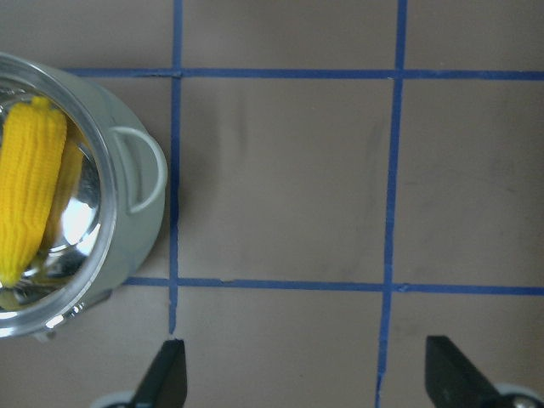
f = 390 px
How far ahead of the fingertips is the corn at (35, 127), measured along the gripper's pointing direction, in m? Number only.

0.201

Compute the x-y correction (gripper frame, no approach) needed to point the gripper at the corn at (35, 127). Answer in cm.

left by 22.7; up by 10.7

